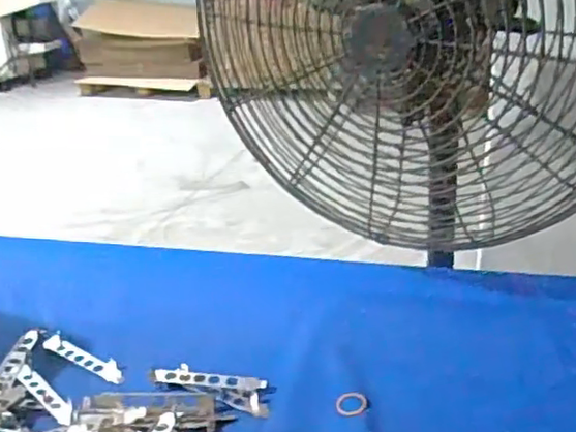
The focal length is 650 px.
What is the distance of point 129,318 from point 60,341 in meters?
0.088

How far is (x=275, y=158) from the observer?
88.3cm

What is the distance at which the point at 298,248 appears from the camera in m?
2.618

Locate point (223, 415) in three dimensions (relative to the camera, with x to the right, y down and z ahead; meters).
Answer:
(-0.063, 0.197, 0.643)

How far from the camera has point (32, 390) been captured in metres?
0.688

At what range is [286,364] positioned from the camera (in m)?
0.715

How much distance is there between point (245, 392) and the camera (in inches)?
26.57

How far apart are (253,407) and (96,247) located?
524mm

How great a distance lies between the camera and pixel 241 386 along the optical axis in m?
0.684

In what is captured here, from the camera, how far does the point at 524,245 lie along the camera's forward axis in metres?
1.179

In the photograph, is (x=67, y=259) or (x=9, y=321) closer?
(x=9, y=321)

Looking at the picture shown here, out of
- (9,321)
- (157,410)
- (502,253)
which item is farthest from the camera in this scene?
(502,253)

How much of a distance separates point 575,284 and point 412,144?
278mm

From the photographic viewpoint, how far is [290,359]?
724mm

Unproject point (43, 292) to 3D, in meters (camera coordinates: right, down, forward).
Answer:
(-0.340, 0.107, 0.910)

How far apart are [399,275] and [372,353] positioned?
215 mm

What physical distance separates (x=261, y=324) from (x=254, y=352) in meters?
0.063

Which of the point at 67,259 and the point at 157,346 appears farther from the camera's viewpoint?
the point at 67,259

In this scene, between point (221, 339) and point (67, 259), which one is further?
point (67, 259)

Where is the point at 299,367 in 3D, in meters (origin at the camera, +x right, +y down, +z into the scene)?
(0.012, 0.164, 0.709)

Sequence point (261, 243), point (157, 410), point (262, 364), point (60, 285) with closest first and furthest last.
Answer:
1. point (157, 410)
2. point (262, 364)
3. point (60, 285)
4. point (261, 243)

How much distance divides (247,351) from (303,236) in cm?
207.6

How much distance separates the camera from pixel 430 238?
2.797 feet
